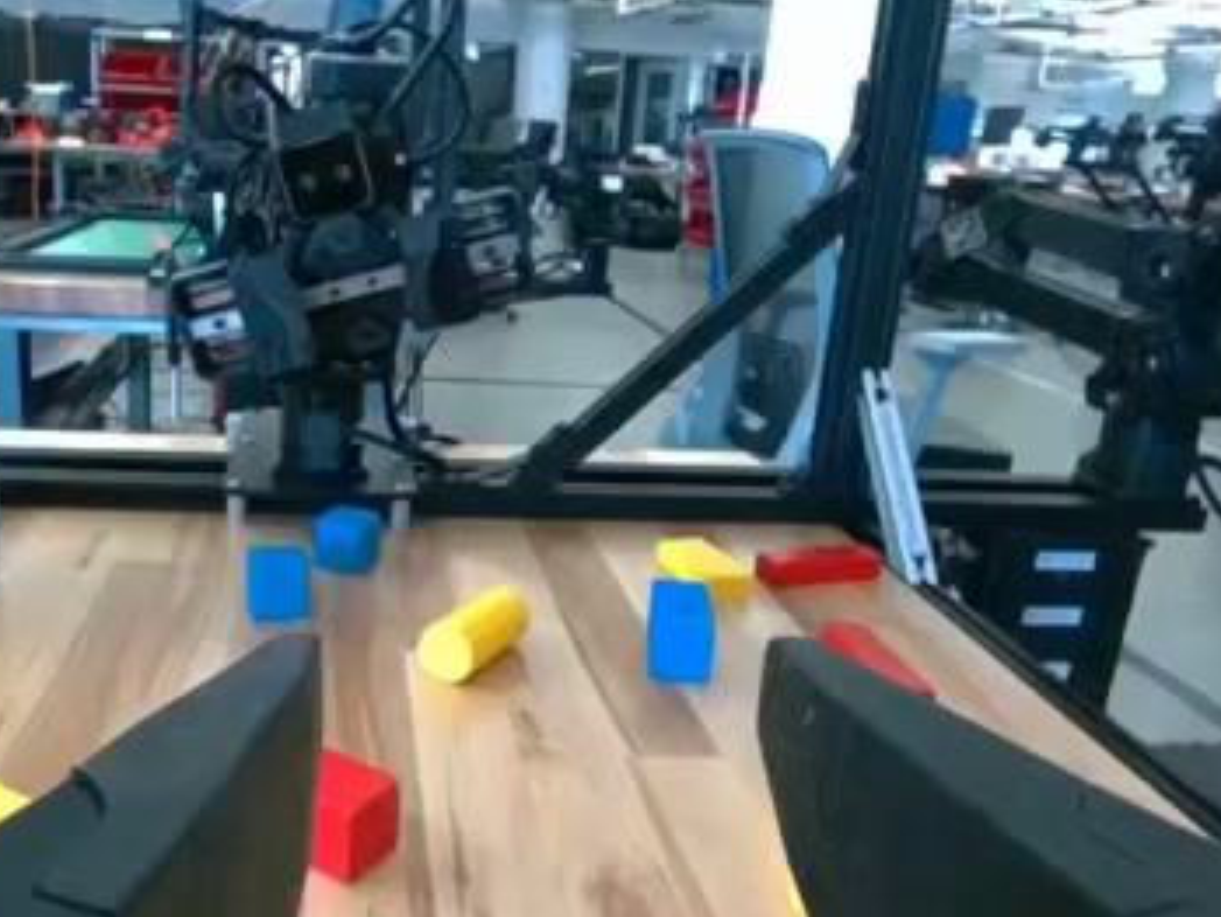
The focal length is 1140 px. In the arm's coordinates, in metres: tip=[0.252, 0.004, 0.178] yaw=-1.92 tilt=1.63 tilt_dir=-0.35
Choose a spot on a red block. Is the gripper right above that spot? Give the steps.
Red block: pixel (355, 813)
Going straight down, the gripper lands: below the picture
Gap right in the picture ≈ -0.037 m
Gap up in the picture ≈ 0.246 m
Picture right, in the arm's axes = (cos(yaw), sin(yaw)) = (cos(-1.92), sin(-1.92)) = (-0.342, -0.940)
Picture up, in the arm's axes = (-sin(yaw), cos(yaw)) = (0.940, -0.342)
Move = gap right × picture right + gap up × picture up = -0.037 × (-0.342, -0.940) + 0.246 × (0.940, -0.342) = (0.244, -0.049) m
New position = tip + move = (0.252, 0.004) + (0.244, -0.049) = (0.496, -0.045) m
Distance to move = √(0.244² + (-0.049)²) = 0.249 m
Lined up (within 0.02 m)? 0.249 ≥ 0.02, so no
